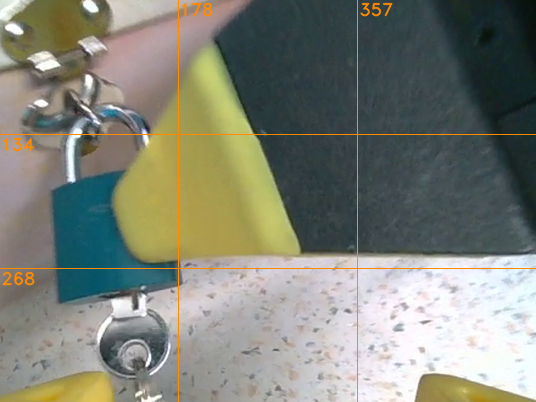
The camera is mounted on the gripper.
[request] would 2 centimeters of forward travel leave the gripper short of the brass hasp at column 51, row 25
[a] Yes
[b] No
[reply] a
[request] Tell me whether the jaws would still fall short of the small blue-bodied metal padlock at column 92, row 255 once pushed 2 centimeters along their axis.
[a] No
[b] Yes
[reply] a
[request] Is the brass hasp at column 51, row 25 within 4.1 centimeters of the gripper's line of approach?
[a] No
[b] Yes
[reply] a
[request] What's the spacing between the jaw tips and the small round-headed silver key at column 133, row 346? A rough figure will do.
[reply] 3 centimeters.
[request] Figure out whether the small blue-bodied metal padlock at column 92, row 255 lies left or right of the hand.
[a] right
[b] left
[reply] b
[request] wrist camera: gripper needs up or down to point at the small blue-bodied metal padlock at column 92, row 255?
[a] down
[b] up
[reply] b
